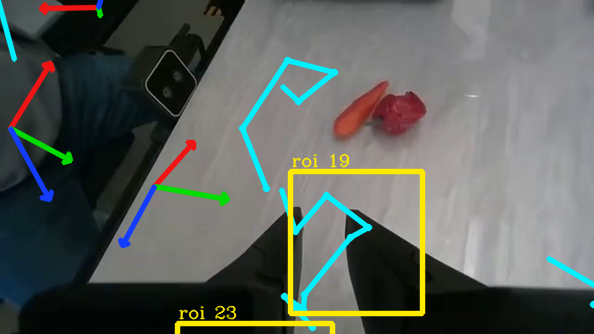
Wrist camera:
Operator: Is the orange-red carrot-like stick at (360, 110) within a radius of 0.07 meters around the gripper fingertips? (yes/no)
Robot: No.
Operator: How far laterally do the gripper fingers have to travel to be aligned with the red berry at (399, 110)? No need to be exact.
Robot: Right by 0.06 meters.
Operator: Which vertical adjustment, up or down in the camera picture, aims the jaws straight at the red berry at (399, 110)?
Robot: Up.
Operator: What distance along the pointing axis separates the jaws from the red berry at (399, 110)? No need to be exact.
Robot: 0.10 meters.
